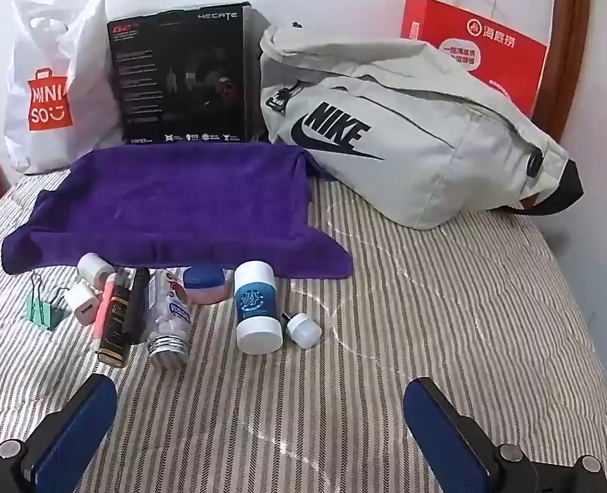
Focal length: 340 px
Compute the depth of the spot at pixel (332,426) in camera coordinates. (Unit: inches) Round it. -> approximately 9 in
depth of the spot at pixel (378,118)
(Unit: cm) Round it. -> approximately 36 cm
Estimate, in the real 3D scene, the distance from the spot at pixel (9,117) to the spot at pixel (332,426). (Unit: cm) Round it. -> approximately 65 cm
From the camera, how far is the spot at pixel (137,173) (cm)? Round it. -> approximately 44 cm
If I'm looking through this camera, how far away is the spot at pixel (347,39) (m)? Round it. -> approximately 0.37 m
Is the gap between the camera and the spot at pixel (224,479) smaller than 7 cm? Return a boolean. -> false
